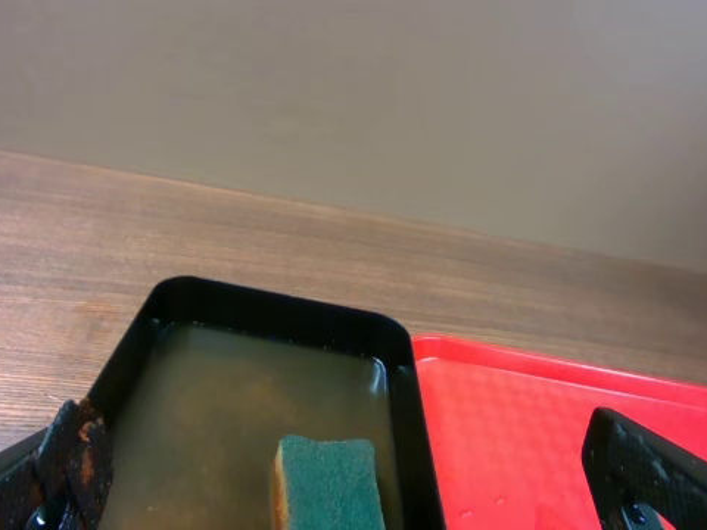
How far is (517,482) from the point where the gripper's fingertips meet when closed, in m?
0.26

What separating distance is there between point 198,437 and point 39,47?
447mm

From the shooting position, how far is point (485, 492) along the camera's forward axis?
0.30m

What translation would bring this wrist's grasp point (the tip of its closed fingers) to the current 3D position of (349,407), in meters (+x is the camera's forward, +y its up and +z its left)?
(0.233, -0.063, 0.000)

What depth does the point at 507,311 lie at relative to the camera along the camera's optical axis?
50.5 centimetres

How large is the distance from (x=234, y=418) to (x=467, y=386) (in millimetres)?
185

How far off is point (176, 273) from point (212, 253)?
0.159 feet

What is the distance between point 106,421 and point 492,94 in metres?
0.52

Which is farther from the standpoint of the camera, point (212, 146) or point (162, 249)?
point (212, 146)

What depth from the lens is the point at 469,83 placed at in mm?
563

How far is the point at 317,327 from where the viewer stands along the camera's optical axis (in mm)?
363

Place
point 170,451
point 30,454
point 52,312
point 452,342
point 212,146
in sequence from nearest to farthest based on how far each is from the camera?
point 30,454
point 170,451
point 52,312
point 452,342
point 212,146

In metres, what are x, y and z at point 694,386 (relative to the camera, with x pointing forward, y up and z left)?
(0.442, -0.112, -0.316)

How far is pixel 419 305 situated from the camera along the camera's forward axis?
46.9 cm

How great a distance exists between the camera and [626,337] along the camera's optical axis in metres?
0.52

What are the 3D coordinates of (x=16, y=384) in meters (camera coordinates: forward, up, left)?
(0.278, -0.071, 0.200)

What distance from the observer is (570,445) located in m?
0.35

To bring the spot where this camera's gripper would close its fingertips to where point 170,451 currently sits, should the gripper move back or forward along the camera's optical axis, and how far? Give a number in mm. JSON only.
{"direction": "forward", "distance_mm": 170}

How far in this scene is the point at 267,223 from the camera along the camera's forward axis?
53.5 centimetres

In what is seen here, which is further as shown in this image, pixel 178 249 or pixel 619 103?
pixel 619 103

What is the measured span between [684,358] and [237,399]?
47.8 centimetres

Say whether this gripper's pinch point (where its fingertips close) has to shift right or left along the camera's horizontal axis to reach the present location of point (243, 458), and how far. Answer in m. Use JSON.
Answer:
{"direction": "left", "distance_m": 0.061}

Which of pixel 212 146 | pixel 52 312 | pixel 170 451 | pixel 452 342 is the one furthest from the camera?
pixel 212 146

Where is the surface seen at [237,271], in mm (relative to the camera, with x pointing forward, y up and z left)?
(439, -6, 107)

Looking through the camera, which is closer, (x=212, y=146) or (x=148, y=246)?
(x=148, y=246)

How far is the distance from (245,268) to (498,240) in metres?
0.38

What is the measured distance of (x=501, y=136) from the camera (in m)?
0.60
